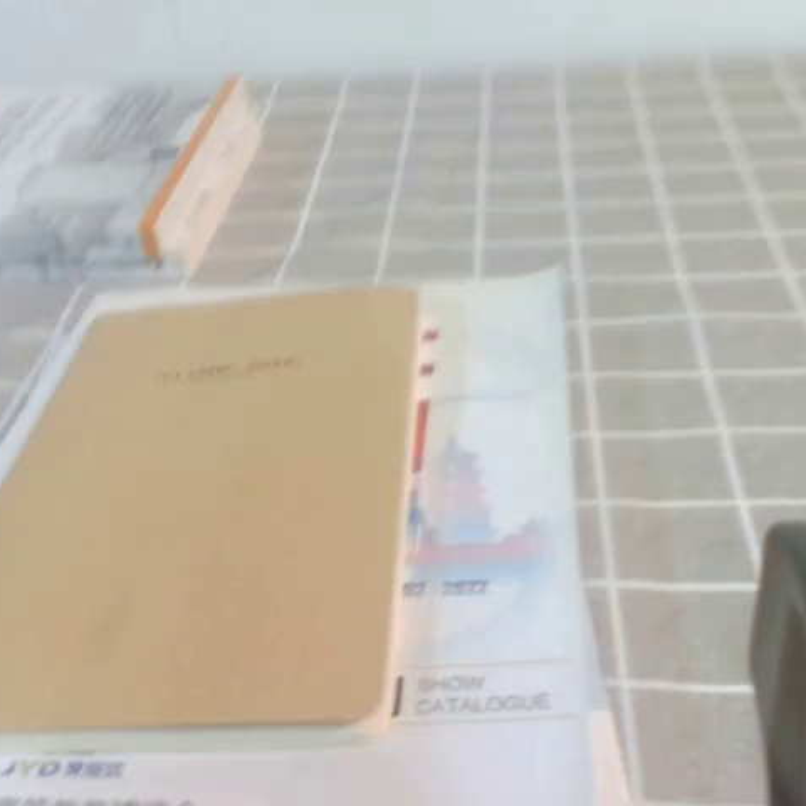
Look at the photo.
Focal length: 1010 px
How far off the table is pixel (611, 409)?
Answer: 0.0 cm
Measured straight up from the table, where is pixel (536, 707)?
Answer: 2.0 cm
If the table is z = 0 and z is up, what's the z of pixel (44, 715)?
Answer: 2.4 cm
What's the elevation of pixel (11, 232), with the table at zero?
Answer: 2.7 cm
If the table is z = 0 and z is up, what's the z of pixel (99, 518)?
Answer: 2.4 cm
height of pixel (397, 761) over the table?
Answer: 2.0 cm
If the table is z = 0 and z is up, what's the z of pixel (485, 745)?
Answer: 2.0 cm
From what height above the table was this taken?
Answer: 24.6 cm
